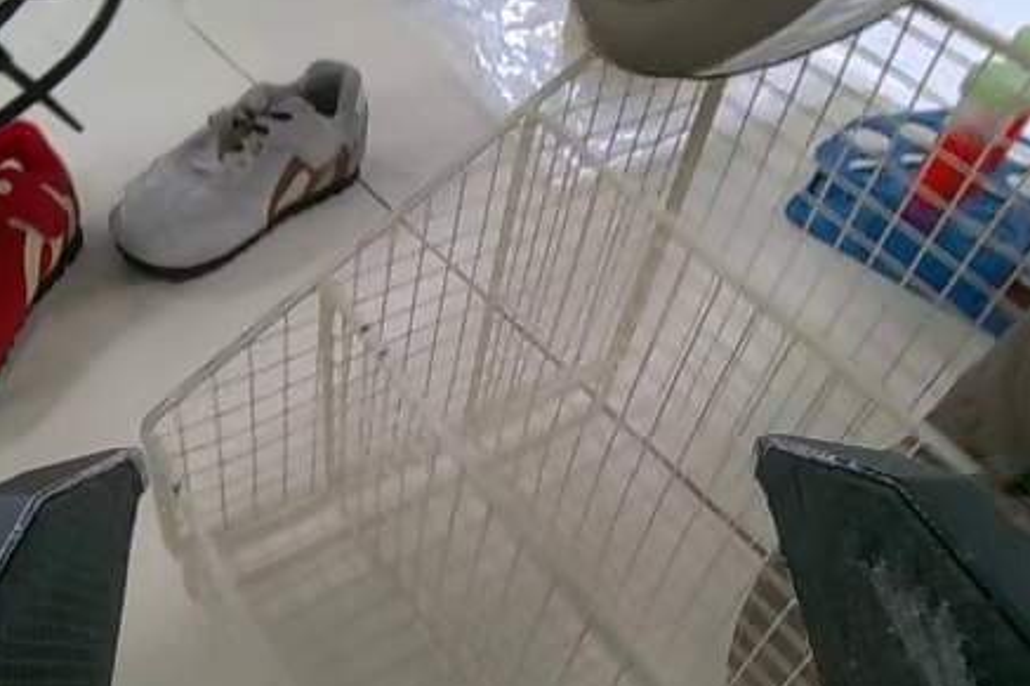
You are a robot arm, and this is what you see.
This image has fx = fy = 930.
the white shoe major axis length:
15 cm
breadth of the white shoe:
6 cm
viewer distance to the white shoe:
47 cm
